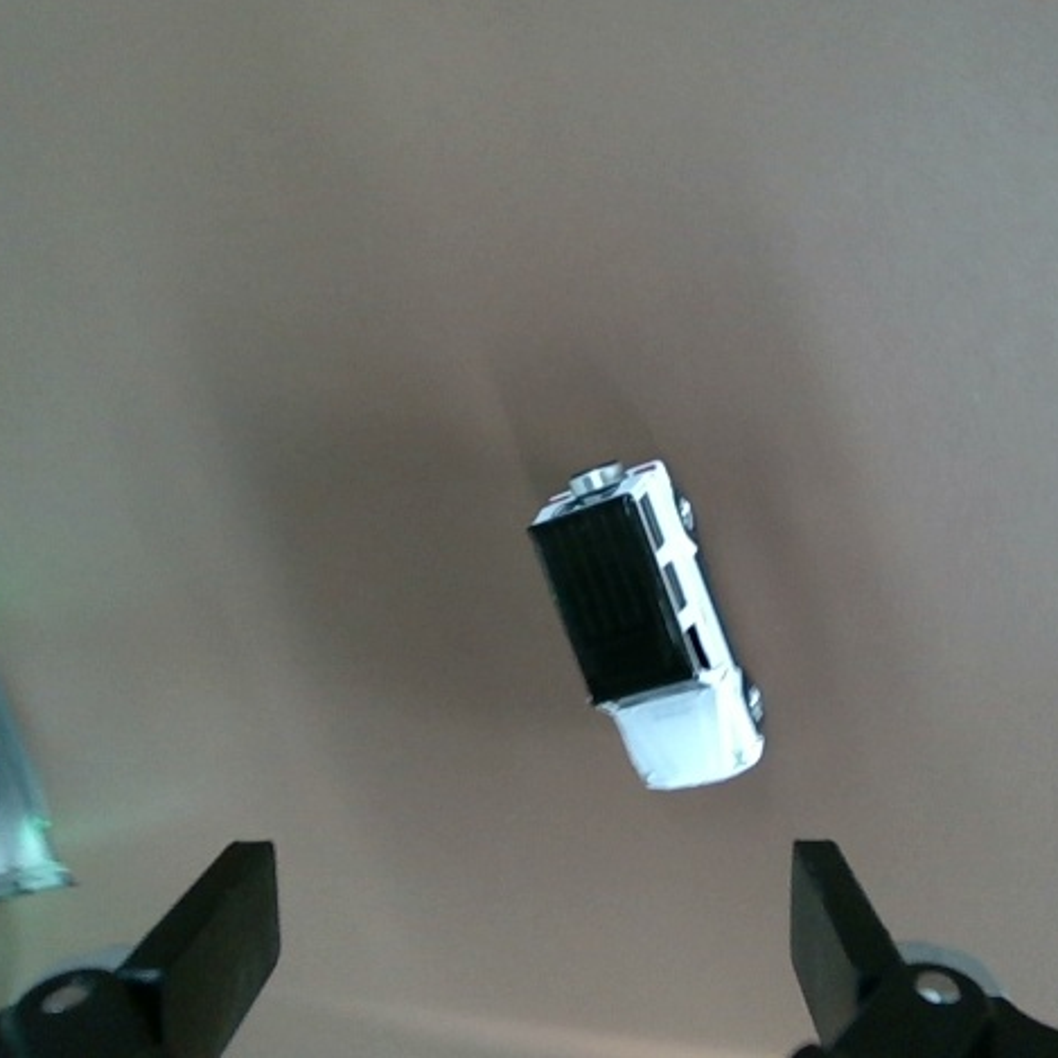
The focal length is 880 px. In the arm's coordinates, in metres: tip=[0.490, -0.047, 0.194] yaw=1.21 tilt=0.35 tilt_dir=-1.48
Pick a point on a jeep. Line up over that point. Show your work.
Jeep: pixel (646, 655)
Where the gripper would land: (706, 594)
Gap right in the picture ≈ -0.017 m
Gap up in the picture ≈ -0.017 m
Picture right, in the arm's axes = (cos(yaw), sin(yaw)) = (cos(1.21), sin(1.21)) = (0.353, 0.936)
Picture up, in the arm's axes = (-sin(yaw), cos(yaw)) = (-0.936, 0.353)
Move = gap right * picture right + gap up * picture up = -0.017 * (0.353, 0.936) + (-0.017) * (-0.936, 0.353) = (0.010, -0.022) m
Goal = tip + move = (0.490, -0.047) + (0.010, -0.022) = (0.500, -0.069) m
Distance to move = sqrt(0.010^2 + (-0.022)^2) = 0.024 m
Lined up already (within 0.02 m)? 0.024 >= 0.02, so no
